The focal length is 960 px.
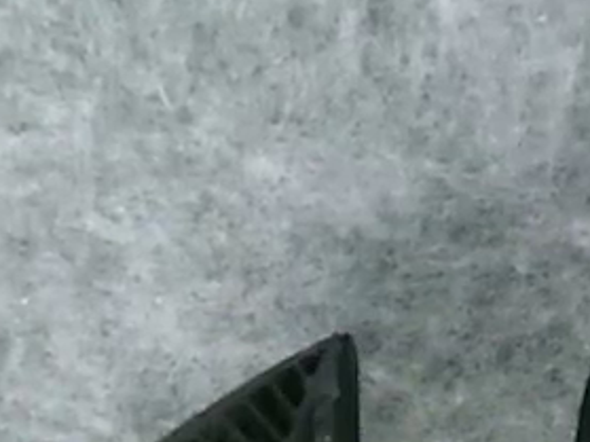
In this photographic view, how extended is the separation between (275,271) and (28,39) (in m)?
0.048

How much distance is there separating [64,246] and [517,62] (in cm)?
7.1

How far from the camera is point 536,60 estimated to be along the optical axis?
139mm

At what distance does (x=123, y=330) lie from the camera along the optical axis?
14.3cm

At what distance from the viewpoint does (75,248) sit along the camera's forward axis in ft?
0.465

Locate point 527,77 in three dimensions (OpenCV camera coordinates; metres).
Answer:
(0.034, -0.021, 0.139)

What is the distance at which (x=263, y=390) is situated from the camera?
115mm

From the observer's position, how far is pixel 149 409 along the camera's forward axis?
0.143 m

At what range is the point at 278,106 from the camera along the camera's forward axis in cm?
14.0

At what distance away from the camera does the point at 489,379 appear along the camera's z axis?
0.470 ft

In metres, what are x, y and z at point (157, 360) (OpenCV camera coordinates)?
(-0.020, 0.020, 0.143)

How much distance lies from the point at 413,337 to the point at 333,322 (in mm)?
12

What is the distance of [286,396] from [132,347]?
3.4cm

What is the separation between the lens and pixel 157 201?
141mm

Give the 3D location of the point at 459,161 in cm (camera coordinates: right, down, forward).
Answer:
(2.4, -0.9, 14.1)

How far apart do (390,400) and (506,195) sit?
0.116ft

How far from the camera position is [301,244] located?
0.142m

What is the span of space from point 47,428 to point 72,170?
0.037m
